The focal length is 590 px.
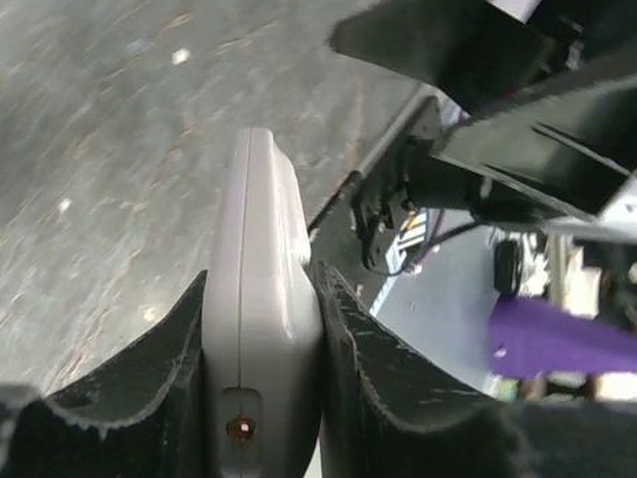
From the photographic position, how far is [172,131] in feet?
0.94

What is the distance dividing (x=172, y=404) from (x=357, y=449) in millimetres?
23

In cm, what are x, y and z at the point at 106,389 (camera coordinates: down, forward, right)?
(2.0, 7.7, -2.8)

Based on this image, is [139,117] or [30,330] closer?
[30,330]

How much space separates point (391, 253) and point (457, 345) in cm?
29.6

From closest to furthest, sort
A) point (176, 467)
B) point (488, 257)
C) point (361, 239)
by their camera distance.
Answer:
point (176, 467) < point (361, 239) < point (488, 257)

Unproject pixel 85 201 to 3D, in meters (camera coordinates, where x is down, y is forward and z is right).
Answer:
(-0.016, 0.245, -0.099)

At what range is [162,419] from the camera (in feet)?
0.22

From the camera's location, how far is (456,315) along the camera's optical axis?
75.4 centimetres

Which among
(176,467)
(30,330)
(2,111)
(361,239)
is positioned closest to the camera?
(176,467)

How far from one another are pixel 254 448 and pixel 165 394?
1.22 inches

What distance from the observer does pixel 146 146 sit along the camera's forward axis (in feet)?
0.89

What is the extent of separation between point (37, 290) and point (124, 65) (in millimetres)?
105

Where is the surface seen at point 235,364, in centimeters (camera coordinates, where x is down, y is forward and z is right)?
(2.0, 9.7, -1.4)

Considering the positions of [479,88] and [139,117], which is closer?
[139,117]

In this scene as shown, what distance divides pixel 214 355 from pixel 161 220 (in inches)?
7.88

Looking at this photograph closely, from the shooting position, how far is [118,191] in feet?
0.85

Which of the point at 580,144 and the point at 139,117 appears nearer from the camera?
the point at 580,144

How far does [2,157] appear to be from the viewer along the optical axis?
209mm

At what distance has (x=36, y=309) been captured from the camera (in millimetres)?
229

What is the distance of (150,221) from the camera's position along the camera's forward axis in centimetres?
27.9

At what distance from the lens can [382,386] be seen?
80mm

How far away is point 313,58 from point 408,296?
28.1 cm
